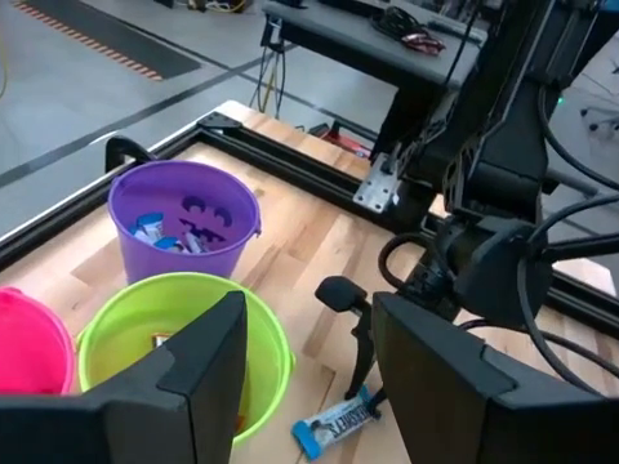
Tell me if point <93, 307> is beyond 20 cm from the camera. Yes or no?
yes
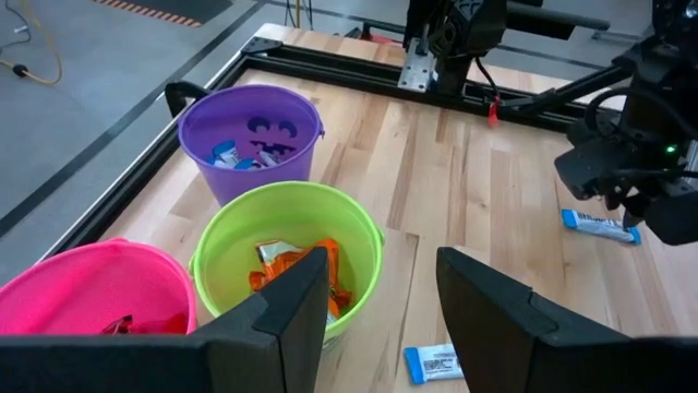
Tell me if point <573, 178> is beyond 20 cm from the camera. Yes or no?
yes
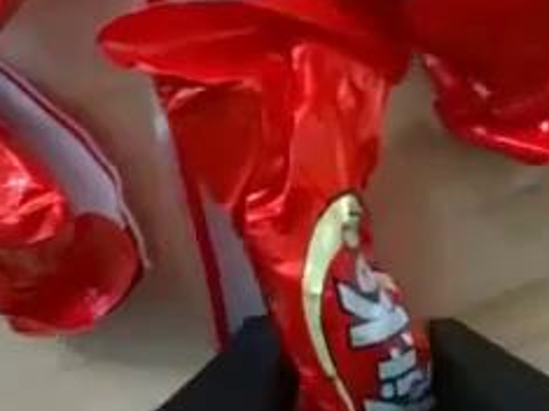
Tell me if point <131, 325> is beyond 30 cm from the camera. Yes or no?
no
